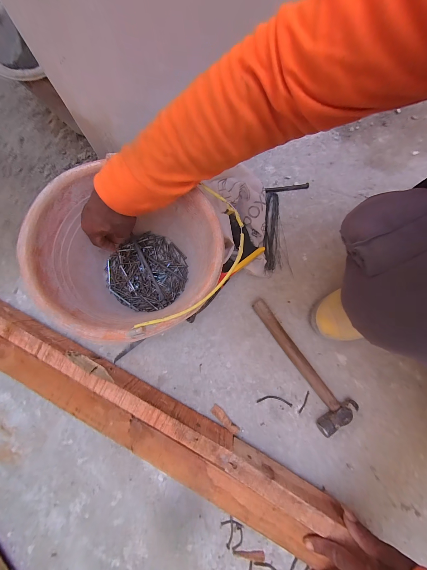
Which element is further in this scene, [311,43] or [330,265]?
[330,265]

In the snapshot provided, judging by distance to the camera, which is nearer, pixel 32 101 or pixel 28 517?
pixel 28 517

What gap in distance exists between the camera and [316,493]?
37.9cm

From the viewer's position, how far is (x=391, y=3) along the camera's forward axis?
13.6cm

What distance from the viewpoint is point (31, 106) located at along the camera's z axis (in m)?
0.64

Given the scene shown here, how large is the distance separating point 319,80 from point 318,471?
583 millimetres

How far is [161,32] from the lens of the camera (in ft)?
0.93

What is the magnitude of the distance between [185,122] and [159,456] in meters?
0.50

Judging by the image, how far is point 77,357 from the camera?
0.42 m

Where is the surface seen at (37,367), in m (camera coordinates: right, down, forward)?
(-0.333, 0.157, 0.414)

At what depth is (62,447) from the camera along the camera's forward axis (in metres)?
0.42

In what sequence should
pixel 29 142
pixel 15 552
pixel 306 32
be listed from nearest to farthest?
pixel 306 32 → pixel 15 552 → pixel 29 142

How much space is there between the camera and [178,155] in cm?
26.0

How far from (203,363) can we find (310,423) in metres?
0.24

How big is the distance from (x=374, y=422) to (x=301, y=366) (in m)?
0.18

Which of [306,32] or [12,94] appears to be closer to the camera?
[306,32]

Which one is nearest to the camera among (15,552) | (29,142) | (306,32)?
(306,32)

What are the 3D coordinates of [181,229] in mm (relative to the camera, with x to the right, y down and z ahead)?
(-66, -114, 449)

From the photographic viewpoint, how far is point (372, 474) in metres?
0.42

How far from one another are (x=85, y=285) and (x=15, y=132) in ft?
1.95

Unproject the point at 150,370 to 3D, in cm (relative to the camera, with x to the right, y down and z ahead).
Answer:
(-13.3, 17.9, 46.1)

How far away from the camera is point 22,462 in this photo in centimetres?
41.3
